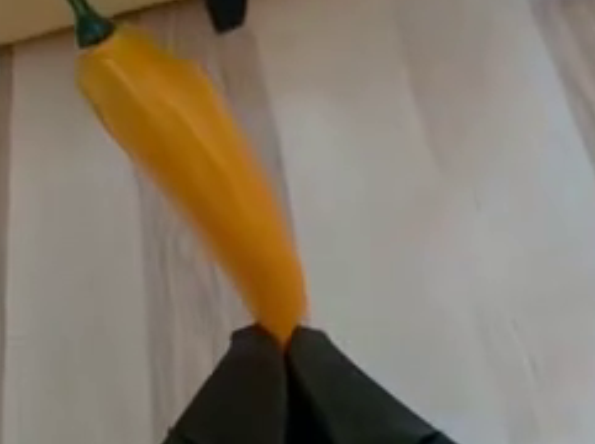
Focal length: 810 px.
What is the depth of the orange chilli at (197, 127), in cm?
10.6
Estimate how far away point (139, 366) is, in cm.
22.7
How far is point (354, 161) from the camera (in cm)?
24.5
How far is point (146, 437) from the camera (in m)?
0.217
